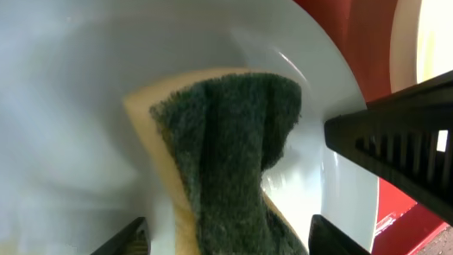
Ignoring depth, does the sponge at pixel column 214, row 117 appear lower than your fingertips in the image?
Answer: no
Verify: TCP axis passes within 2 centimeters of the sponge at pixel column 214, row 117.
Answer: no
